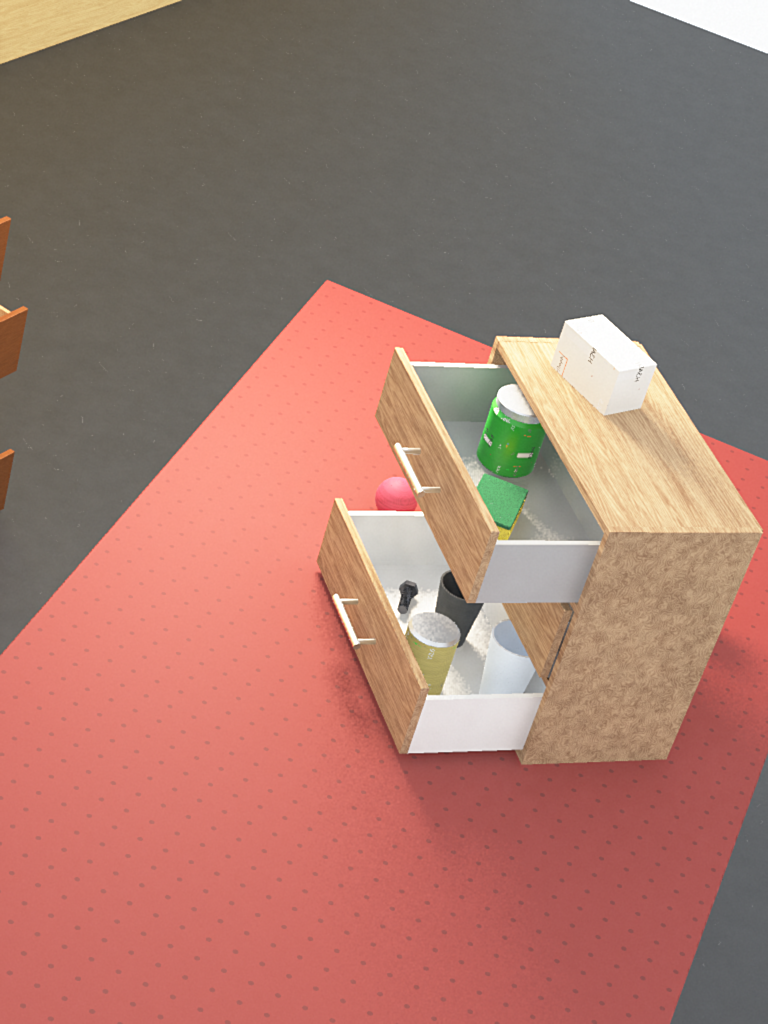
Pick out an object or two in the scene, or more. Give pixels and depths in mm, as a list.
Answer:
- ball (395,496): 3652 mm
- cup (506,662): 3307 mm

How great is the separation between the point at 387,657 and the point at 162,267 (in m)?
2.717

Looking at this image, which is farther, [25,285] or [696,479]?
[25,285]

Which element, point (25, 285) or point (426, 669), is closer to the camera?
point (426, 669)

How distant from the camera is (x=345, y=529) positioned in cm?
343.4

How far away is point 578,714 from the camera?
327.7 centimetres

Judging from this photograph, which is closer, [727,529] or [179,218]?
[727,529]

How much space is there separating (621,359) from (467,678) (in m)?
0.508

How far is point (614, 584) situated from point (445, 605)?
0.347 metres

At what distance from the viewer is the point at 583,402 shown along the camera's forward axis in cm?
331.1

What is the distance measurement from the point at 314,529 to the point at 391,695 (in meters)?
0.436

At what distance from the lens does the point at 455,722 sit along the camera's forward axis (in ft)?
10.631

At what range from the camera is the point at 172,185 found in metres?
6.160

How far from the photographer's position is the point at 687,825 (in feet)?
10.797

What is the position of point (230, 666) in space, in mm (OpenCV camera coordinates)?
(-213, 214, 3322)

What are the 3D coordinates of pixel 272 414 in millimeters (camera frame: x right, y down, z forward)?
(-179, -157, 3846)

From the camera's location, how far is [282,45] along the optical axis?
6979mm

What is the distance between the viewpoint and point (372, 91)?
6883 mm
